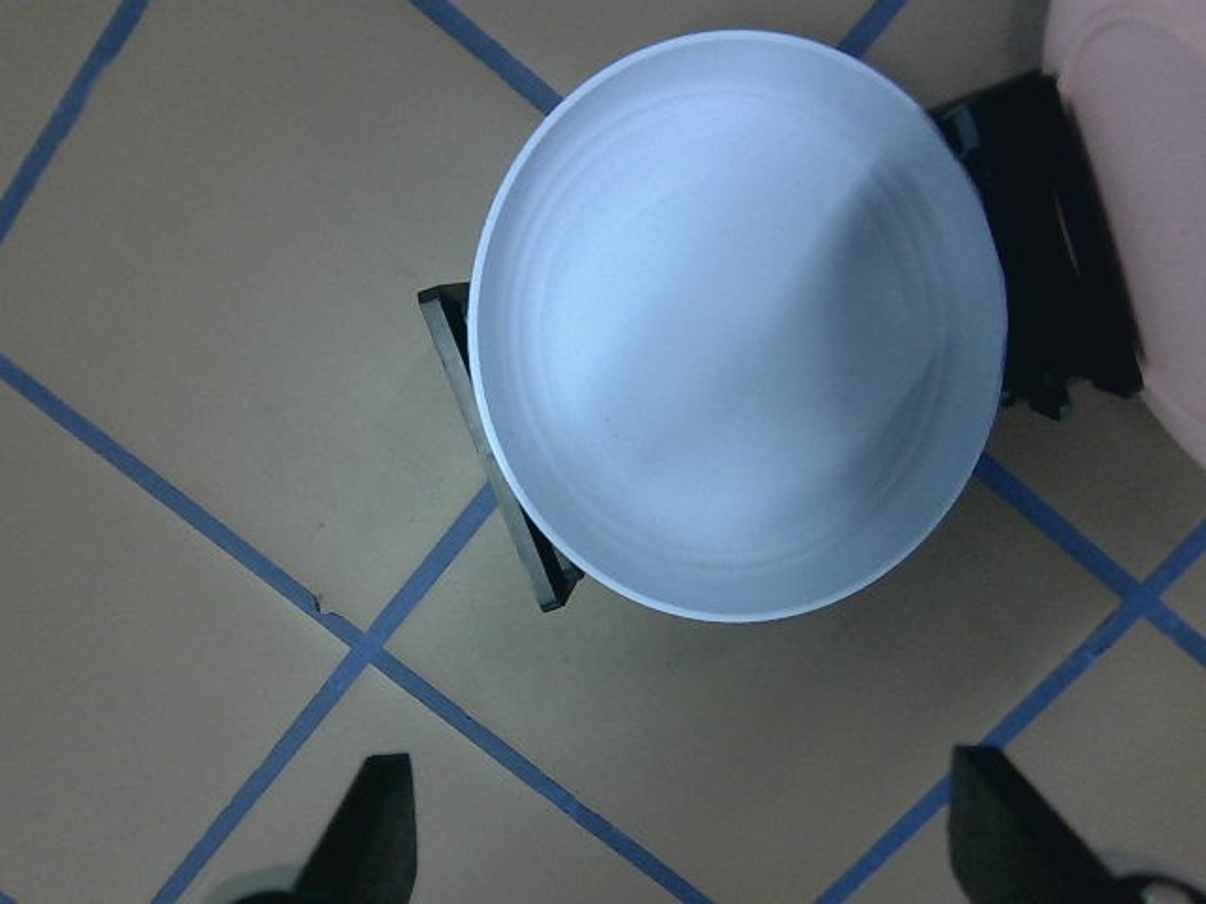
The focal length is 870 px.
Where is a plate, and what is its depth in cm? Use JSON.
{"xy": [739, 296], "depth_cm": 32.5}
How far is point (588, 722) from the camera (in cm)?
39.3
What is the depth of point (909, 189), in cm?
30.0
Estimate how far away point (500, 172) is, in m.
0.35
